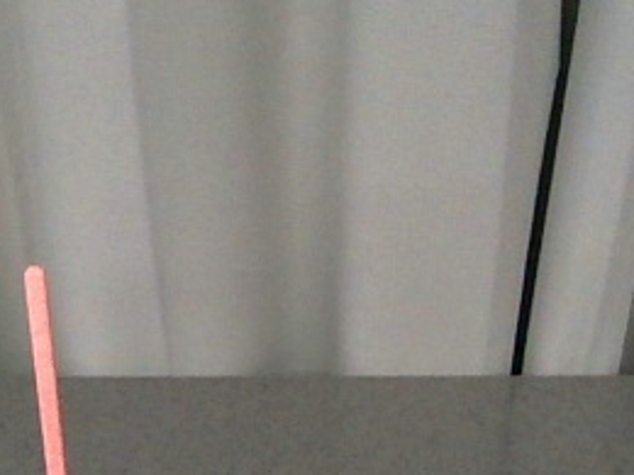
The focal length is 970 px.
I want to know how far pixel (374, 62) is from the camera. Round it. Approximately 57 cm
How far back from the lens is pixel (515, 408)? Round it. Approximately 62 cm
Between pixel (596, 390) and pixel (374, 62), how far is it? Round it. Approximately 26 cm
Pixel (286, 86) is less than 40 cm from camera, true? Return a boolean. False
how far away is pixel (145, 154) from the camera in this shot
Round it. Approximately 58 cm
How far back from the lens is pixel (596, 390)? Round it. Approximately 64 cm
